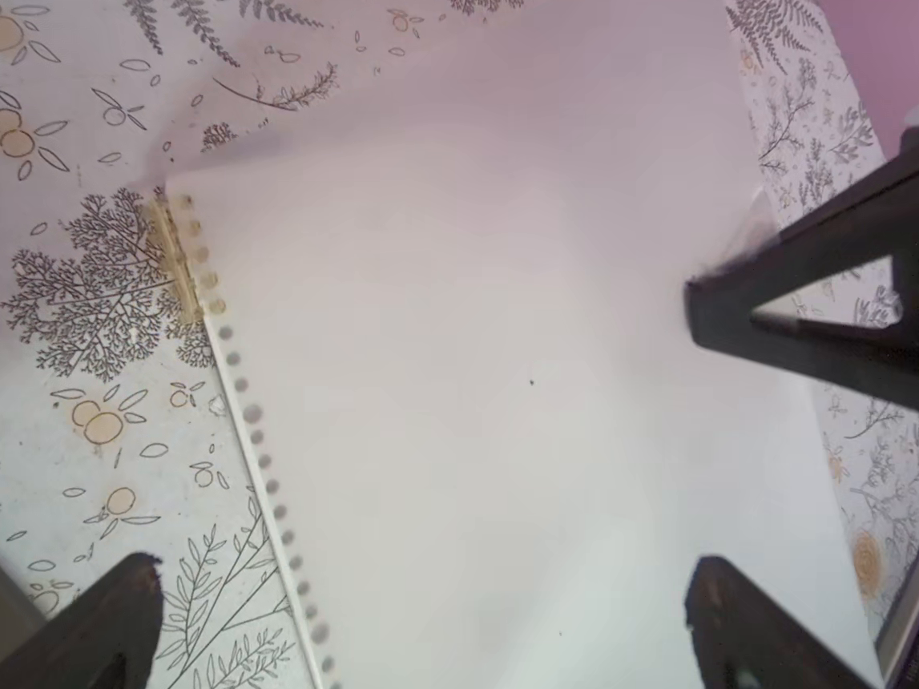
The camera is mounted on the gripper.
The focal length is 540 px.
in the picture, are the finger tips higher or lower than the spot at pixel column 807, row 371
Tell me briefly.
In the picture, the finger tips appear lower than the spot at pixel column 807, row 371.
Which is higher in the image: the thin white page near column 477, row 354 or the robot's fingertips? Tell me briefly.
In the image, the thin white page near column 477, row 354 appears higher than the robot's fingertips.
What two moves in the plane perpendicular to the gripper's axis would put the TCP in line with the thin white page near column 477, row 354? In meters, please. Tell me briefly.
Go 0.02 meters right and 0.05 meters down.
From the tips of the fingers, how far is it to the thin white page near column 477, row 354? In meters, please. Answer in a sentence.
The thin white page near column 477, row 354 sits 0.14 meters from the gripper's fingertips.
